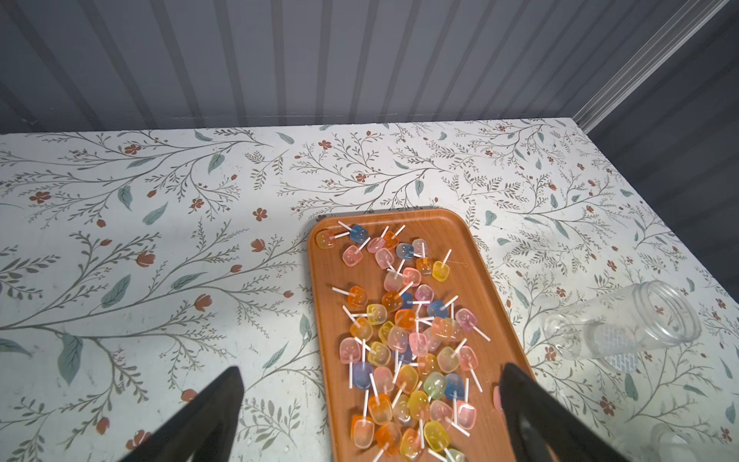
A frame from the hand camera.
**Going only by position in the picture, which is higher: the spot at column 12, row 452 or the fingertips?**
the fingertips

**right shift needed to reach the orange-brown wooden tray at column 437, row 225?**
yes

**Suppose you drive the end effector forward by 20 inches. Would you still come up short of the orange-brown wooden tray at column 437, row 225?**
no

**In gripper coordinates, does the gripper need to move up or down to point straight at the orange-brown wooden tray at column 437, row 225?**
down

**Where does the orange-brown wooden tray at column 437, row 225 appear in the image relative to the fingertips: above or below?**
above

